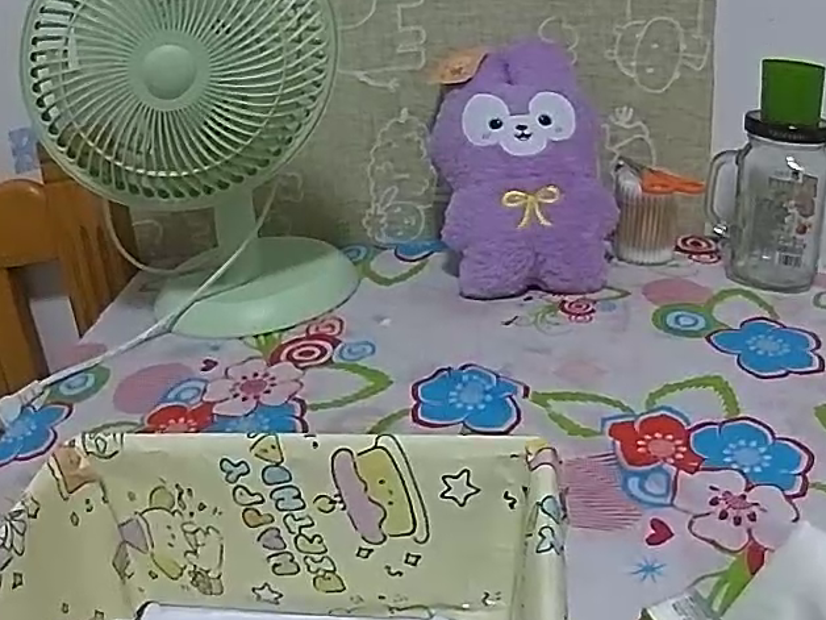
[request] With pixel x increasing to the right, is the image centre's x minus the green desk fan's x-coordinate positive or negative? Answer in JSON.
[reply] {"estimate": "positive"}
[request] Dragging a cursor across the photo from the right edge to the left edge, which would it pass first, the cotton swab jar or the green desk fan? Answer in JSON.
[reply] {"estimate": "the cotton swab jar"}
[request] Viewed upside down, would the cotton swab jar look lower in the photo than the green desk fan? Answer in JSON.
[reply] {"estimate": "no"}
